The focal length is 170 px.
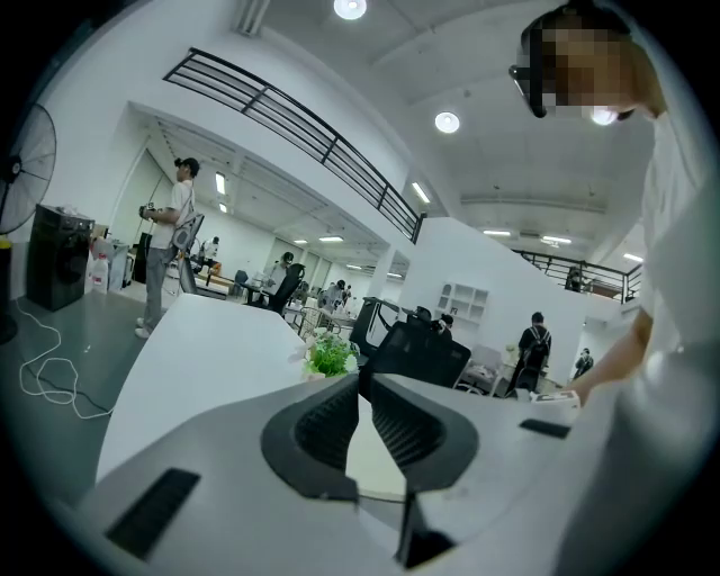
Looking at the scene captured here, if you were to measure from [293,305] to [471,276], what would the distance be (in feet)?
11.455

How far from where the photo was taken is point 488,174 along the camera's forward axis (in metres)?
4.100

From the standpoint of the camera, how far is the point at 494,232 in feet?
19.635

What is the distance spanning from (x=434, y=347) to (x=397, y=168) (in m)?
4.586

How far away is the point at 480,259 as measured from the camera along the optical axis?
10.171 feet

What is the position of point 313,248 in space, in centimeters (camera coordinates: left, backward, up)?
(169.8, -571.2, 138.4)

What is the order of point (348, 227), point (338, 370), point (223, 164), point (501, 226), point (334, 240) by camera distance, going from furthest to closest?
point (501, 226), point (334, 240), point (348, 227), point (223, 164), point (338, 370)

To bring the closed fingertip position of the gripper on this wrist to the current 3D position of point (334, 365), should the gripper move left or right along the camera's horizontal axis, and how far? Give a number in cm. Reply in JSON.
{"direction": "left", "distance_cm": 7.3}

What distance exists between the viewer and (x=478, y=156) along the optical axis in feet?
12.065

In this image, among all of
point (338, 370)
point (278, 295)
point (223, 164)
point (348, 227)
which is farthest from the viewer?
point (348, 227)

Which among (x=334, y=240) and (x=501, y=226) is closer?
(x=334, y=240)

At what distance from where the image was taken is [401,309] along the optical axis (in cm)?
318.3

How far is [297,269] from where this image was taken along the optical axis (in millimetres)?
1914

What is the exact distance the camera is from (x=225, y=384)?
12.33 inches

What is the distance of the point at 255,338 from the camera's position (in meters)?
0.620

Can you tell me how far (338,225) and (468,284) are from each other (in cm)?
334.7

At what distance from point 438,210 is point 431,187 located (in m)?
1.892

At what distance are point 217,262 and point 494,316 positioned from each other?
26.644 ft

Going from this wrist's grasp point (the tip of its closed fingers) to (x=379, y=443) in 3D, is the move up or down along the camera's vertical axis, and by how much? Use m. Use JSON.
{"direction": "down", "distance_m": 0.297}

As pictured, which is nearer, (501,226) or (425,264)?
(425,264)

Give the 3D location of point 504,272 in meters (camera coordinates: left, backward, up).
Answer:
(-2.805, -2.748, 0.290)

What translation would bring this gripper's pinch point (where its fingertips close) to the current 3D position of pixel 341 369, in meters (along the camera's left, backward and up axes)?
(0.057, -0.269, -0.143)

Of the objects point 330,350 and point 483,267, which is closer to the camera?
point 330,350

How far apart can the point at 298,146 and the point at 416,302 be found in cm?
385.6

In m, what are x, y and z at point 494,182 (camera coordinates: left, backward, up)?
(-4.428, -4.258, 3.509)

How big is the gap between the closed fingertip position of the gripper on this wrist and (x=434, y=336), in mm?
872

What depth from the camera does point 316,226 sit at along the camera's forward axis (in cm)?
447.0
